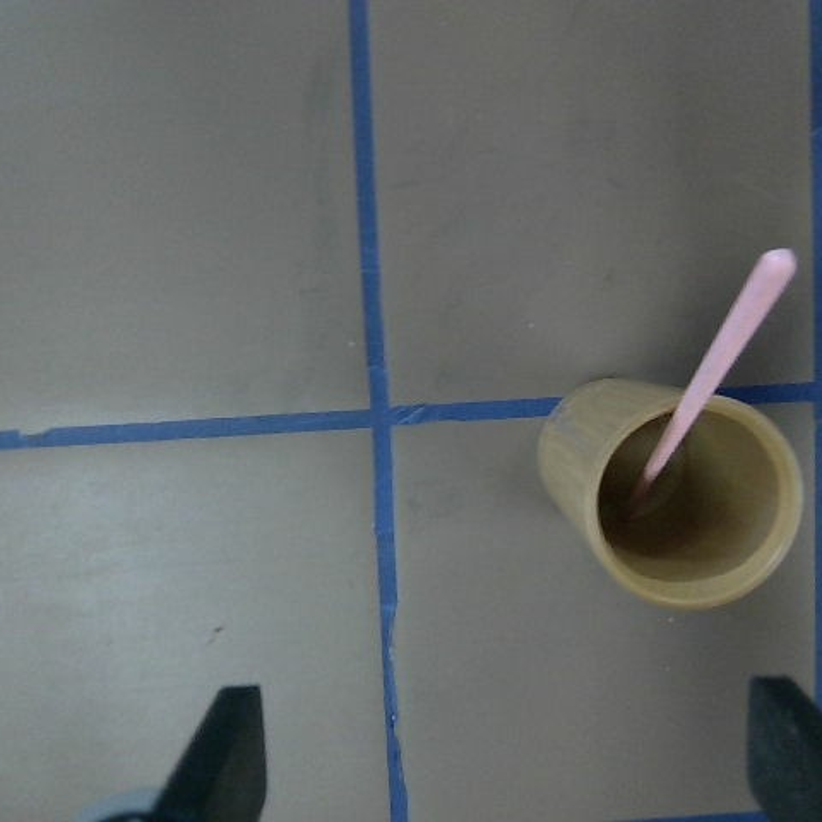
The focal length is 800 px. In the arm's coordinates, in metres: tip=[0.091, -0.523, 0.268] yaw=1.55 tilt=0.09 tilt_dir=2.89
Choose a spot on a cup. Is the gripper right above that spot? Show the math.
Cup: at (714, 526)
Going straight down, the gripper lands at: (456, 507)
Gap right in the image ≈ 0.114 m
Gap up in the image ≈ -0.002 m
Image right, in the arm's axes = (cos(yaw), sin(yaw)) = (cos(1.55), sin(1.55)) = (0.021, 1.000)
Image up, in the arm's axes = (-sin(yaw), cos(yaw)) = (-1.000, 0.021)
Move = gap right × image right + gap up × image up = 0.114 × (0.021, 1.000) + (-0.002) × (-1.000, 0.021) = (0.004, 0.114) m
New position = tip + move = (0.091, -0.523) + (0.004, 0.114) = (0.095, -0.409) m
Length of the move = √(0.004² + 0.114²) = 0.114 m
Lined up (within 0.02 m)? 0.114 ≥ 0.02, so no
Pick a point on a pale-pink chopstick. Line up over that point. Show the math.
Pale-pink chopstick: at (774, 266)
Going straight down, the gripper lands at: (456, 507)
Gap right in the image ≈ 0.078 m
Gap up in the image ≈ 0.093 m
Image right, in the arm's axes = (cos(yaw), sin(yaw)) = (cos(1.55), sin(1.55)) = (0.021, 1.000)
Image up, in the arm's axes = (-sin(yaw), cos(yaw)) = (-1.000, 0.021)
Move = gap right × image right + gap up × image up = 0.078 × (0.021, 1.000) + 0.093 × (-1.000, 0.021) = (-0.091, 0.080) m
New position = tip + move = (0.091, -0.523) + (-0.091, 0.080) = (0.000, -0.443) m
Length of the move = √((-0.091)² + 0.080²) = 0.121 m
Lined up before moving (within 0.02 m)? 0.121 ≥ 0.02, so no
